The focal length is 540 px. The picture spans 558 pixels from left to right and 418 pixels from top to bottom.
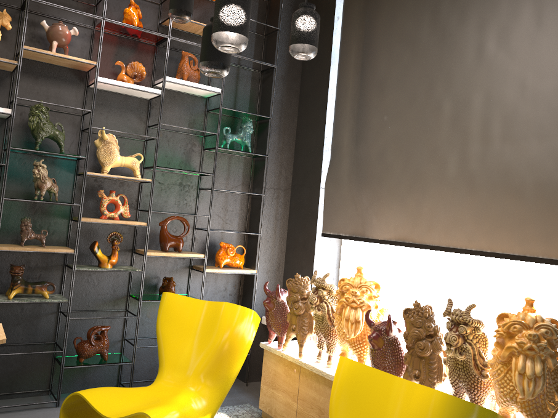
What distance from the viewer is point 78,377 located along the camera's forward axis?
164 inches

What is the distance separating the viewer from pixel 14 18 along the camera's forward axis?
3.83 metres

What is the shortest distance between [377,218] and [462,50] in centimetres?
128

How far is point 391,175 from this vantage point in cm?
384

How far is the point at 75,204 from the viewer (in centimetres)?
385

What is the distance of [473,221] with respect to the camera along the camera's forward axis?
3.26 meters

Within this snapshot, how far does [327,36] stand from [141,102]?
168 cm

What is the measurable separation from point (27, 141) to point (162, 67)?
119 centimetres

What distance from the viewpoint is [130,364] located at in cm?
439

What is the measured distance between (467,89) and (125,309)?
9.83ft

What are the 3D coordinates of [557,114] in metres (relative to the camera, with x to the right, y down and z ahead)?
(1.49, -0.51, 2.86)

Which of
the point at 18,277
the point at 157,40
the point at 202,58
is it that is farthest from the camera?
the point at 157,40

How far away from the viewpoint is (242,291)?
490cm

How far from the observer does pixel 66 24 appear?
402cm

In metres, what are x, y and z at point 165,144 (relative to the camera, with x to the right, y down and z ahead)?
(-0.93, -0.53, 4.47)

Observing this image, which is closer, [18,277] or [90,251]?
[18,277]

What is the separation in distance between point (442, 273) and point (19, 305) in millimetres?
2976

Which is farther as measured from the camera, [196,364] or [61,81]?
[61,81]

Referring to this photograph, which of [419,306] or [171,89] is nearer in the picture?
[419,306]

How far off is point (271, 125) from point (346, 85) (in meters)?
0.79

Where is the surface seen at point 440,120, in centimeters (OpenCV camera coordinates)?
(106, -58, 353)

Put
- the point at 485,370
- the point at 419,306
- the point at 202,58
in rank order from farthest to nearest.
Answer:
the point at 419,306, the point at 485,370, the point at 202,58

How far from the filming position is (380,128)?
3.97 metres
